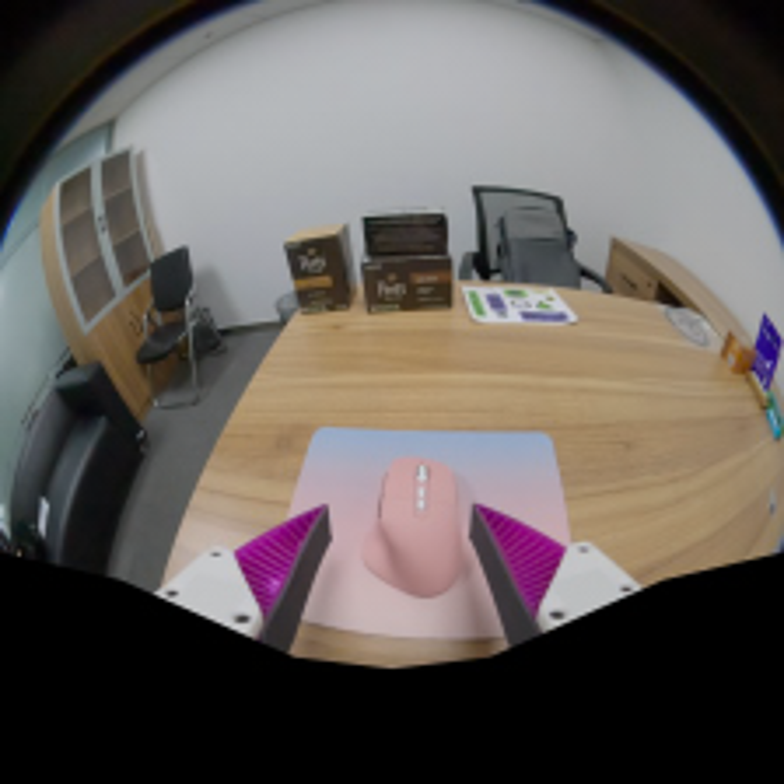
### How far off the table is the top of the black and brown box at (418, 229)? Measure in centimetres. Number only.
17.0

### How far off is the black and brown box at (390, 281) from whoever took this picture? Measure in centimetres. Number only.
48.4

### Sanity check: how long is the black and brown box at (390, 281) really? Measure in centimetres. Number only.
14.0

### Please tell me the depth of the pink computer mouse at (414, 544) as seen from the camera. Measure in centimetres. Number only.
20.1

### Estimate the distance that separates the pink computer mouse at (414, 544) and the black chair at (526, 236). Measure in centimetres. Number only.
116.9

